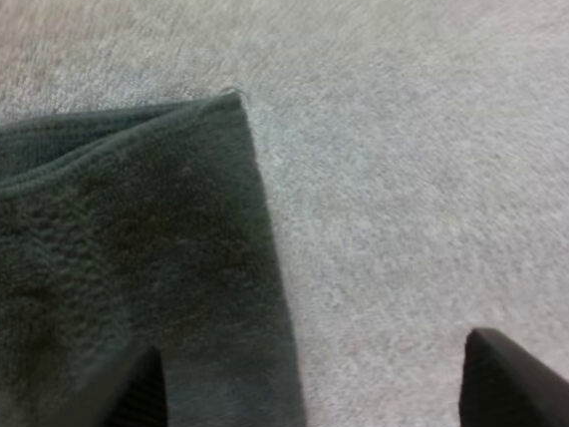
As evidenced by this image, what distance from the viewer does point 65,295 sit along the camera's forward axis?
0.240 meters

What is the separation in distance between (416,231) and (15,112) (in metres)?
0.192

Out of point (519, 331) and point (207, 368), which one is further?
point (519, 331)

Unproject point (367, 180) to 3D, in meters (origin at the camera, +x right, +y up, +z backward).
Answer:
(0.040, 0.016, -0.290)

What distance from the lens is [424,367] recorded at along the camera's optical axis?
11.47 inches

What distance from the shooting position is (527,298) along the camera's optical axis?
0.977 ft

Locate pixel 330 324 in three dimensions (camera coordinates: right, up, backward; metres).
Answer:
(0.022, -0.053, -0.287)

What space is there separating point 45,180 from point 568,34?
25.3cm

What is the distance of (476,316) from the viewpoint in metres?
0.295

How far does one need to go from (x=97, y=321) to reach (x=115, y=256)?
0.027 metres

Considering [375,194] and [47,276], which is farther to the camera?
[375,194]

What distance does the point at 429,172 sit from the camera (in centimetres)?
29.4

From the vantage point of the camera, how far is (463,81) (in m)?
0.296

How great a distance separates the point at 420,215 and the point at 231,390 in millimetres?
120

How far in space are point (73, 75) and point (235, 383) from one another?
15.4 cm

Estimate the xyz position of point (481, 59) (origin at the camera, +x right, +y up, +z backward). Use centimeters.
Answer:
(9.6, 7.5, -29.7)

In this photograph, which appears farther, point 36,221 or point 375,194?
point 375,194

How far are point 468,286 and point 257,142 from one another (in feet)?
0.405

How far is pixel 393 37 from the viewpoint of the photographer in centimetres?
29.2

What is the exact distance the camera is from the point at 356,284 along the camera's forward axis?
0.947ft

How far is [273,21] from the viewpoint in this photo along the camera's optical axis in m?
0.286
